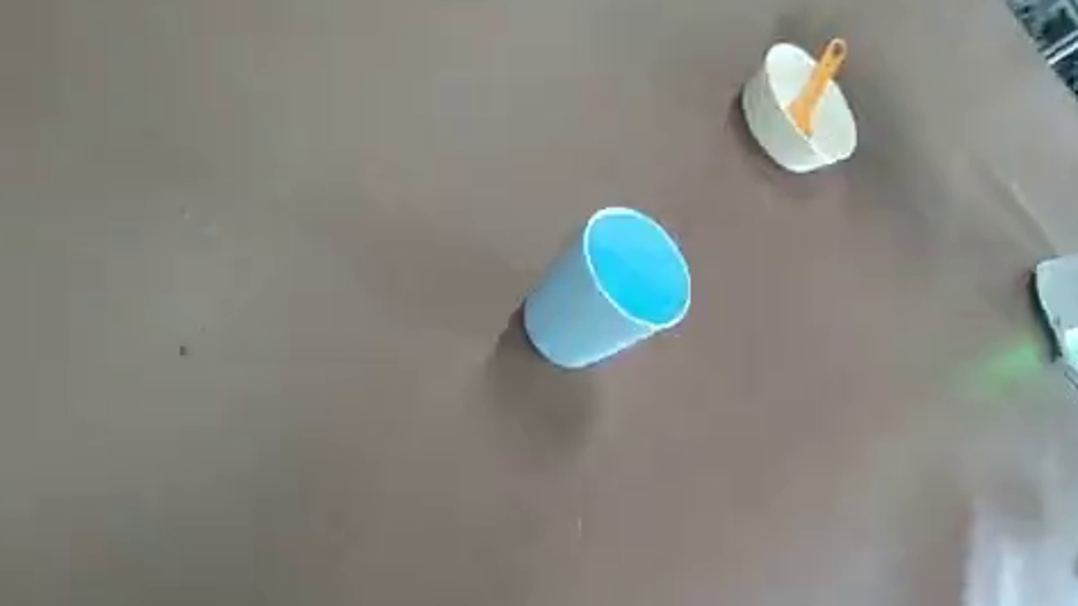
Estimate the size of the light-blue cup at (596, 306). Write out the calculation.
Physical size ≈ 10.4 cm
Opposite edges: (546, 357), (669, 235)
Size in pixels = √((669 - 546)² + (357 - 235)²) = 173 px
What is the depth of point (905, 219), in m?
0.942
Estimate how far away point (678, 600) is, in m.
0.540
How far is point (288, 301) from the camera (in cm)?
44.7
